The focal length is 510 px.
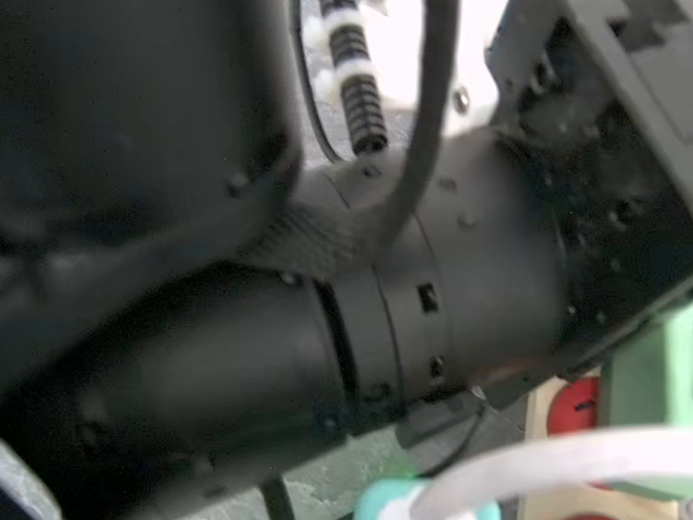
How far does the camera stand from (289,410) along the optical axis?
88 mm

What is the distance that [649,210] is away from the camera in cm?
8.4

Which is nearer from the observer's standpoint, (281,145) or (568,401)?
(281,145)

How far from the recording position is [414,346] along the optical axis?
0.307 ft

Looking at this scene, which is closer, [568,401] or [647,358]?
[647,358]

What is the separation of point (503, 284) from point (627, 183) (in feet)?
0.092

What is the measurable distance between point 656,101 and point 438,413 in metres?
0.068

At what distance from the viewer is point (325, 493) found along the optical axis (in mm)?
188

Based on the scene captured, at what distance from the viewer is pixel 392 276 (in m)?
0.092

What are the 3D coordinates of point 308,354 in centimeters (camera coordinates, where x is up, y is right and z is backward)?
(-1.5, -0.6, -8.7)

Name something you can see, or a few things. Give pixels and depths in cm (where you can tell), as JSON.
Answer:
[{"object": "white cable", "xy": [611, 456]}, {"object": "green charger", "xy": [673, 370], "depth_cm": 10.8}]

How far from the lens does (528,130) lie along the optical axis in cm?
11.2

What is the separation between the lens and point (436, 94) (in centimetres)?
6.6

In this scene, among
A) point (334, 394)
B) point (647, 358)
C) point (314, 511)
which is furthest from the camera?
point (314, 511)

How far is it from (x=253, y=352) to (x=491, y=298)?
0.046 m

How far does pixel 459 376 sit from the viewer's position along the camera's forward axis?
0.101 m

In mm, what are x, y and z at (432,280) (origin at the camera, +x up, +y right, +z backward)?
(-4, 16, -94)

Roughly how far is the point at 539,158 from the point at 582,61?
0.77 inches
